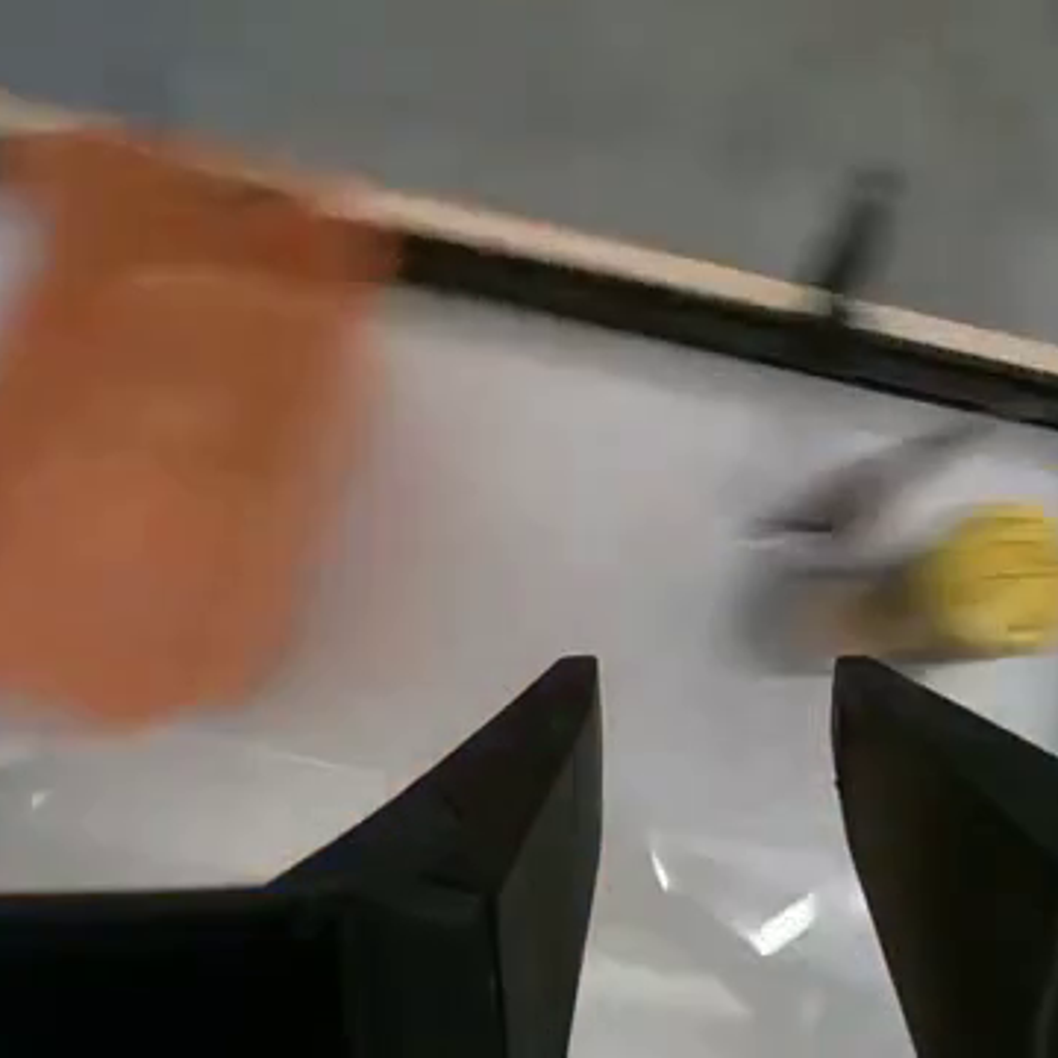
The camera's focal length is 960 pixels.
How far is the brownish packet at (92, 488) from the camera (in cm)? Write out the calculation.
Actual size: about 21.2 cm
Opposite edges: (15, 691), (213, 175)
Size in pixels = sqrt((213 - 15)^2 + (691 - 175)^2) = 553 px
Depth = focal length * actual size / size in pixels = 960 * 21.2 / 553 = 36.8 cm
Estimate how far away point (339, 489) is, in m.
0.40
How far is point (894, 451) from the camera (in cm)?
42.2
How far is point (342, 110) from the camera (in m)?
1.39
